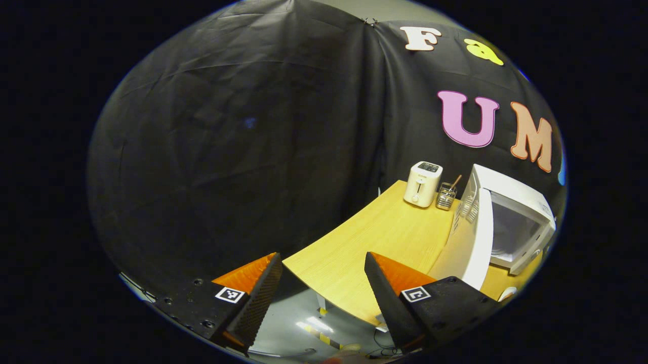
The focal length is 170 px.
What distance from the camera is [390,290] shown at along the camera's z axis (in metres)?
0.071

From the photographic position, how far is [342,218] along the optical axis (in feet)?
2.570

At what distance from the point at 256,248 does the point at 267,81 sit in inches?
24.16

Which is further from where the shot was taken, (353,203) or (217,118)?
(353,203)

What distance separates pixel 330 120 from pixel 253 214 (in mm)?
453

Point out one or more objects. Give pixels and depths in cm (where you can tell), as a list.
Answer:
- wire holder (445,196)
- cream toaster (423,183): 56.2 cm

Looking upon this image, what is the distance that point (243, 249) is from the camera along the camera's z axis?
0.454 m

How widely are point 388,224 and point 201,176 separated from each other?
585 millimetres

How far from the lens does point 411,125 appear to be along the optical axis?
2.461ft

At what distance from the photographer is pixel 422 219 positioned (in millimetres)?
520

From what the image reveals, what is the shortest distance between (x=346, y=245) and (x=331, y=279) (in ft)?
0.414

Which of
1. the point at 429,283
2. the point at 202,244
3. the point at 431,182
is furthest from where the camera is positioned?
the point at 431,182

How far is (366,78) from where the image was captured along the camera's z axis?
0.689 m

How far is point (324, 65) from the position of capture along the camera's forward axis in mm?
457

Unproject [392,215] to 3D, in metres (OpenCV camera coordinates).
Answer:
(0.252, 0.127, 0.556)

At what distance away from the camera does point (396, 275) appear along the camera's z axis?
0.290ft

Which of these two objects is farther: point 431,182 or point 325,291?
point 431,182

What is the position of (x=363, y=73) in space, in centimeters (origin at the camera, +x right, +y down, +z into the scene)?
(21.6, -69.9, 67.2)
